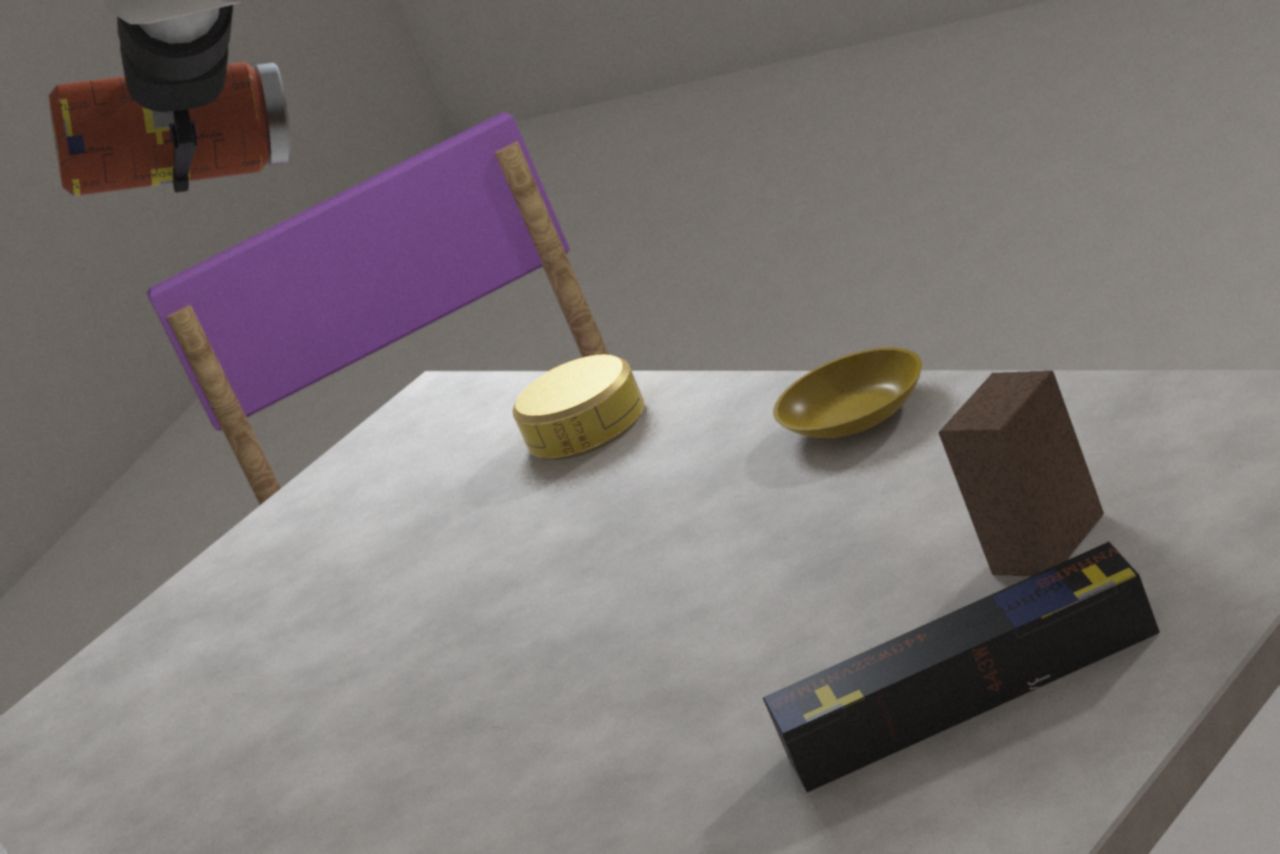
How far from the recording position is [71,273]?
15.991 ft

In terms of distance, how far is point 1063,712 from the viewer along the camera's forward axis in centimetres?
135.6

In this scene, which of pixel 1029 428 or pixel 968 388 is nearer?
pixel 1029 428

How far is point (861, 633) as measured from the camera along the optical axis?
58.96 inches

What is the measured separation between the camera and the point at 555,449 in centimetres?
184.3

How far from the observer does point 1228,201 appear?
13.669 feet

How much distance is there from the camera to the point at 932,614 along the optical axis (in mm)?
1487

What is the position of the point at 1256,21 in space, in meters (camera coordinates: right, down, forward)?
(1.056, -0.695, 4.780)

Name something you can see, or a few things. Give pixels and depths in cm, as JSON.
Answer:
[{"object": "box", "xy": [961, 665], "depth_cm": 137.0}, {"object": "bowl", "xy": [849, 393], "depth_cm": 176.1}]

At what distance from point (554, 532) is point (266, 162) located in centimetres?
30.2

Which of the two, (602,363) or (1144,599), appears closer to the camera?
(1144,599)

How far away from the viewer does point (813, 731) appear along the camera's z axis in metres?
1.367

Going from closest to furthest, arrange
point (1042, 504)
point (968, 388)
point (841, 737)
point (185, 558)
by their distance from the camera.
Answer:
point (841, 737) < point (1042, 504) < point (968, 388) < point (185, 558)

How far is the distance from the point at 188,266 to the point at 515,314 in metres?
0.678

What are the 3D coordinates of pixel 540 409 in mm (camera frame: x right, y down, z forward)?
(-66, -12, 1846)

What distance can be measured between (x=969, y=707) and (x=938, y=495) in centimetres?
24.6

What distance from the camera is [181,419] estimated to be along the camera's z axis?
16.590ft

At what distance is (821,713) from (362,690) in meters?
0.390
